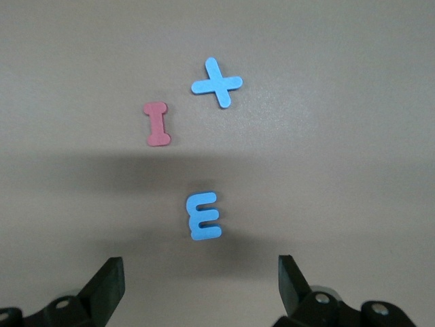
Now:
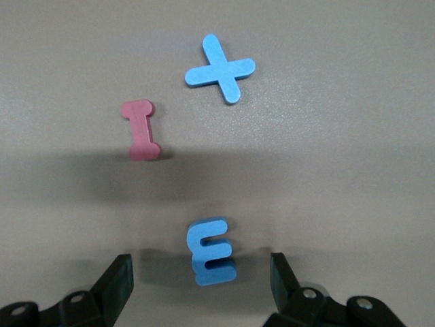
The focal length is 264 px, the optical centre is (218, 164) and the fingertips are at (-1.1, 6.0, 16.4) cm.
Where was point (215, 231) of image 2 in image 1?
[208, 200]
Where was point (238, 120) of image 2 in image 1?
[228, 120]
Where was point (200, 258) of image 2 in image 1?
[195, 219]
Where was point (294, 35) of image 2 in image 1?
[272, 60]
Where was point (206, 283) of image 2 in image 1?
[199, 238]
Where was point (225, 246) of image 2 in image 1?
[215, 212]
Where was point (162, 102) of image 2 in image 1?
[174, 104]
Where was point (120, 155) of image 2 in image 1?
[140, 142]
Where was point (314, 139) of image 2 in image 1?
[283, 137]
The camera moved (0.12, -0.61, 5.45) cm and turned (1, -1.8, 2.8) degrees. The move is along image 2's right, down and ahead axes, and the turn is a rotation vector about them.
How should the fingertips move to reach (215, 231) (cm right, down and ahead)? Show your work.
In image 1: (208, 200)
Lens distortion: small
Without the rotation = (208, 200) rotated by (-1, 1.8, -2.8) degrees = (218, 205)
Shift in y = 205 - 231 = -26 px
Pixels from centre = 205 - 164 = 41 px
Depth = (focal length * move down - pixels from centre * move ahead) / shift = (264 * (-0.61) - 41 * 5.45) / (-26) = (-161.04 - 223.45) / (-26) = -384.49 / (-26) = 14.8 cm
Right of the camera = (x - centre x) * depth / focal length = (215 - 218) * 14.8 / 264 = -0.2 cm
Down from the camera = (y - centre y) * depth / focal length = (231 - 164) * 14.8 / 264 = 3.8 cm
From the fingertips = (right, down, depth) - fingertips = (-0.2, 3.8, 14.8) - (-1.1, 6.0, 16.4) = (0.9, -2.2, -1.6) cm
If I closed now, would that point be between the fingertips? no
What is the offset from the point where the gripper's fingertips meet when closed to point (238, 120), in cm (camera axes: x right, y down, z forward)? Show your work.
In image 1: (228, 120)
Lens distortion: small
Without the rotation = (228, 120) rotated by (-1, 1.8, -2.8) degrees = (234, 124)
Shift in x = 234 - 238 = -4 px, too small to triangulate
Depth by eye: about 14.8 cm
Right of the camera = (x - centre x) * depth / focal length = (238 - 218) * 14.8 / 264 = 1.1 cm
Down from the camera = (y - centre y) * depth / focal length = (120 - 164) * 14.8 / 264 = -2.5 cm
From the fingertips = (right, down, depth) - fingertips = (1.1, -2.5, 14.8) - (-1.1, 6.0, 16.4) = (2.2, -8.5, -1.6) cm
If I closed now, would that point be between the fingertips? no
